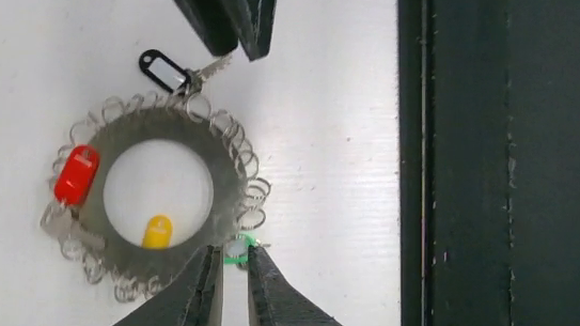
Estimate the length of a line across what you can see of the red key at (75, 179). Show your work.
Real size: about 4.9 cm
Endpoints: (65, 205), (88, 146)
Size in pixels = sqrt((88 - 65)^2 + (205 - 146)^2) = 63 px
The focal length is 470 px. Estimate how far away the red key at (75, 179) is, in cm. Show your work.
Distance = focal length * real size / size in pixels = 470 * 4.9 / 63 = 36.6 cm
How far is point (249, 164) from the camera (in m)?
0.373
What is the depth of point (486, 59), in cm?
38.1
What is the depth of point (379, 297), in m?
0.365
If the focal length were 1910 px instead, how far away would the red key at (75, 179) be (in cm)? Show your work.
Distance = focal length * real size / size in pixels = 1910 * 4.9 / 63 = 148.6 cm
